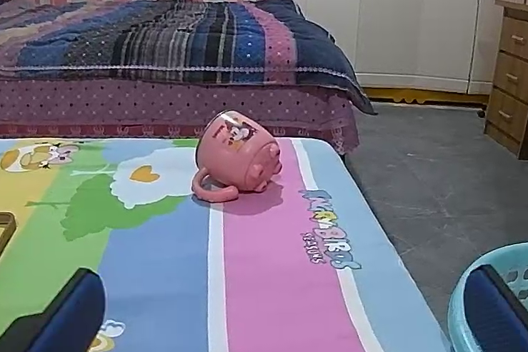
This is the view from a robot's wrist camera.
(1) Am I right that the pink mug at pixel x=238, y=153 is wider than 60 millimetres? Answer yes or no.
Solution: Yes.
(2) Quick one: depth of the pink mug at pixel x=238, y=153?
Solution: About 450 millimetres from the camera.
